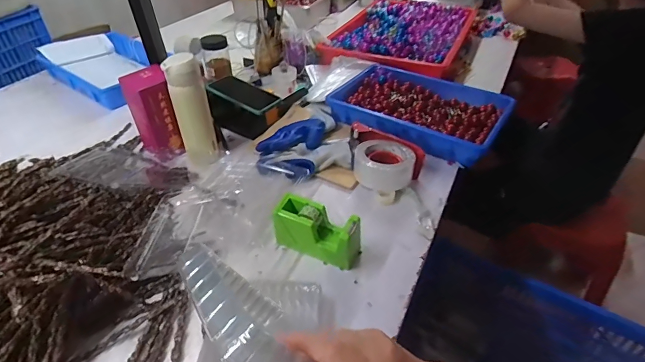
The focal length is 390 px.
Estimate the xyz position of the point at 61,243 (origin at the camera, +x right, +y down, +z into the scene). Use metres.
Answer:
(-0.337, 0.081, 0.502)

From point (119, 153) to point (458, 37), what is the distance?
0.93 meters

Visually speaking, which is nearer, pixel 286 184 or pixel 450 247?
pixel 286 184

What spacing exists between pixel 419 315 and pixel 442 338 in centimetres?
7.4

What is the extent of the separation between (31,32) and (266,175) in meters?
1.15

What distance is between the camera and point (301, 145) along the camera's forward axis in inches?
31.07

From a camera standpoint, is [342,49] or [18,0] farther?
[18,0]

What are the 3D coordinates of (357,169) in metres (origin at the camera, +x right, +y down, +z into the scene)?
(0.065, -0.022, 0.724)

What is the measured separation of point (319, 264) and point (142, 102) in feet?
1.43

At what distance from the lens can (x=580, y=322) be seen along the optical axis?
3.184ft

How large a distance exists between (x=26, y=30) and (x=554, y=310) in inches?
71.26

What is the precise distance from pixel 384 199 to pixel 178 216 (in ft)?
1.19

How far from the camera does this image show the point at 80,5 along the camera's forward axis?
192.3 cm

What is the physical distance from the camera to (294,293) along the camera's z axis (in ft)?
1.77

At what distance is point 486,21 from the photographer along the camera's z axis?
4.266 ft

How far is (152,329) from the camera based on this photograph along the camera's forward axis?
1.677ft

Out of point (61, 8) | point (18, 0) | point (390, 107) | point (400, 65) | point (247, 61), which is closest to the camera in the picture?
point (390, 107)

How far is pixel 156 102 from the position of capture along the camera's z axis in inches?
28.44

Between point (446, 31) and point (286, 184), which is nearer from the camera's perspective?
point (286, 184)

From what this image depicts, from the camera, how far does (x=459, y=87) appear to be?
3.054 feet

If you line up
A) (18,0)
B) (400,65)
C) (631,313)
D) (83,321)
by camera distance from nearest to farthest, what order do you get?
(83,321)
(400,65)
(18,0)
(631,313)

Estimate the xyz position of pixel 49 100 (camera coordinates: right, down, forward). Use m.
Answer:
(-0.730, -0.216, 1.043)

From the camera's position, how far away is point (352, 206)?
26.65 inches
